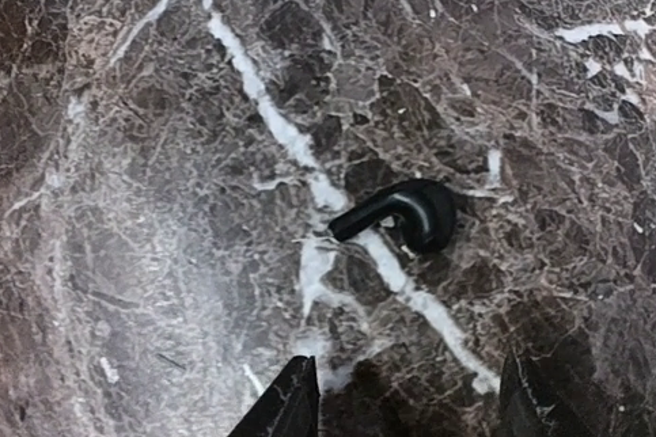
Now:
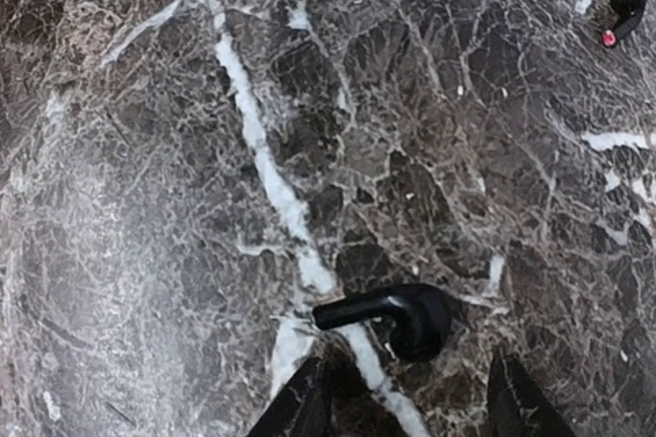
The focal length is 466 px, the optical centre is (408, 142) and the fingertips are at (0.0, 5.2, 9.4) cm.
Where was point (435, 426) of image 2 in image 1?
[463, 319]
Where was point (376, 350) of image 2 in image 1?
[394, 253]
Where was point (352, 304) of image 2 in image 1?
[361, 209]
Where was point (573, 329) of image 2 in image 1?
[581, 207]
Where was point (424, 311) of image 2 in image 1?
[428, 202]
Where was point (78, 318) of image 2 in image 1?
[122, 282]
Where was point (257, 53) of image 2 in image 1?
[245, 21]
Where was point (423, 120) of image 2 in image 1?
[402, 44]
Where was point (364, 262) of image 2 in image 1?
[370, 176]
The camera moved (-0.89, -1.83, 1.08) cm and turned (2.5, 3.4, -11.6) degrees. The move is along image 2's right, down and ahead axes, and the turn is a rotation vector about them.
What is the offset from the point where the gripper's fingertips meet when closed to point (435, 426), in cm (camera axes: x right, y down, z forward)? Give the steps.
In image 1: (463, 319)
Lens distortion: too large to triangulate
Estimated depth: about 9.7 cm
Right of the camera: about 0.6 cm
Down from the camera: about 6.8 cm
Offset = (right, down, depth) - fingertips = (0.6, 6.8, 9.7) - (0.0, 5.2, 9.4) = (0.6, 1.6, 0.3) cm
Would closing now pinch that exact spot? maybe
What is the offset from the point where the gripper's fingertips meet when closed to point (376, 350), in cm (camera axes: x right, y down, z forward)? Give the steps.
In image 1: (394, 253)
Lens distortion: too large to triangulate
Estimated depth: about 10.3 cm
Right of the camera: about -0.8 cm
Down from the camera: about 4.9 cm
Offset = (right, down, depth) - fingertips = (-0.8, 4.9, 10.3) - (0.0, 5.2, 9.4) = (-0.8, -0.3, 0.9) cm
Would closing now pinch that exact spot? maybe
